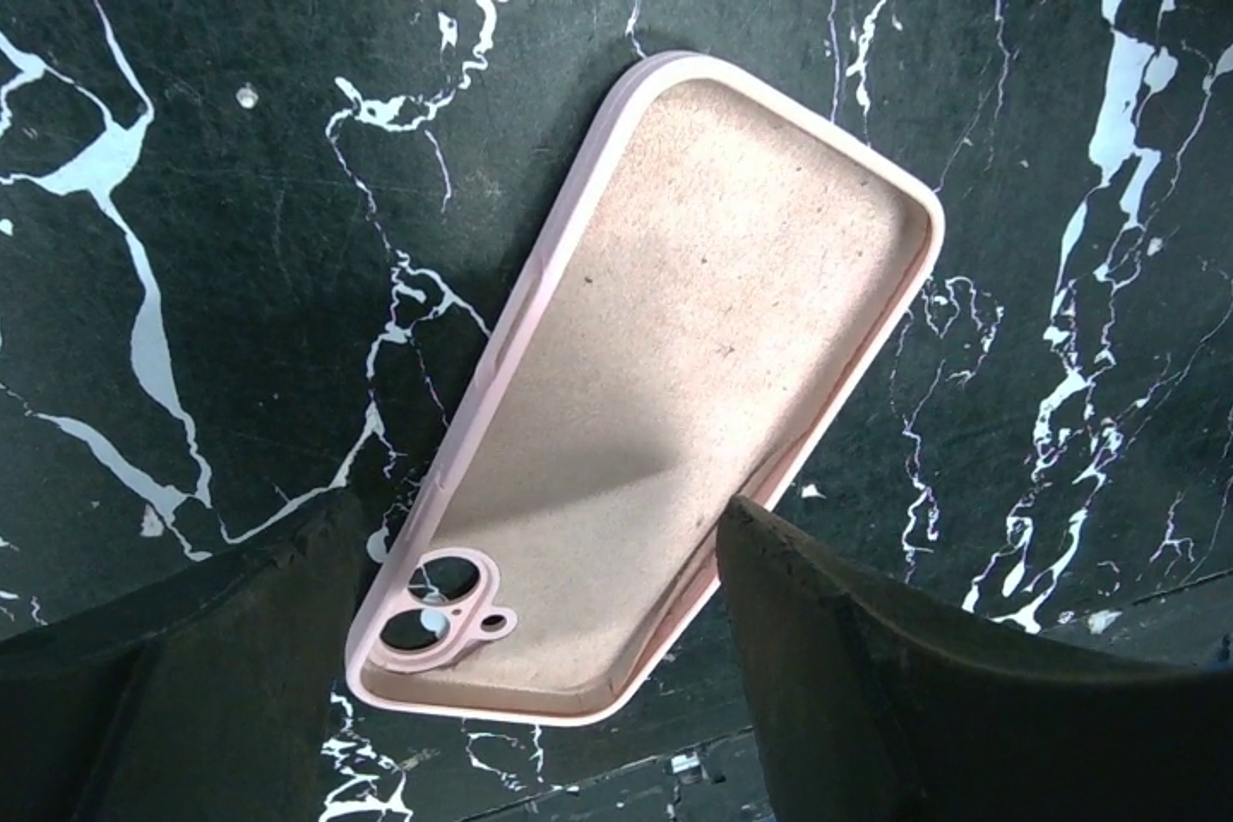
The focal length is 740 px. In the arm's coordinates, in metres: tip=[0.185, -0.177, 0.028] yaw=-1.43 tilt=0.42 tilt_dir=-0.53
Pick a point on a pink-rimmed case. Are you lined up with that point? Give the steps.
Pink-rimmed case: at (725, 273)
Spot straight below the gripper: (522, 473)
Offset right in the image ≈ 0.040 m
Offset up in the image ≈ 0.042 m
Image right, in the arm's axes = (cos(yaw), sin(yaw)) = (cos(-1.43), sin(-1.43)) = (0.140, -0.990)
Image up, in the arm's axes = (-sin(yaw), cos(yaw)) = (0.990, 0.140)
Move = offset right * image right + offset up * image up = 0.040 * (0.140, -0.990) + 0.042 * (0.990, 0.140) = (0.047, -0.034) m
New position = tip + move = (0.185, -0.177) + (0.047, -0.034) = (0.232, -0.211) m
Distance to move = sqrt(0.047^2 + (-0.034)^2) = 0.058 m
Lined up (within 0.02 m)? 0.058 >= 0.02, so no
